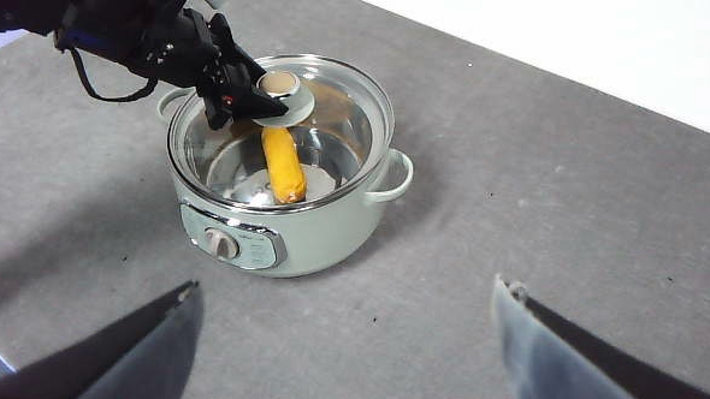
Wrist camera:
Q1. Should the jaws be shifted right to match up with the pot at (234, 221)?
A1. no

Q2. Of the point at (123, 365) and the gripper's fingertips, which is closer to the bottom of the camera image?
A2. The point at (123, 365).

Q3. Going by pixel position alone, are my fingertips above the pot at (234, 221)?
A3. No.

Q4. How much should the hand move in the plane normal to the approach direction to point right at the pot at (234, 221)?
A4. Left 11.9 cm, down 14.6 cm.

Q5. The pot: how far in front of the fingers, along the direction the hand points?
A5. Roughly 36.5 cm.

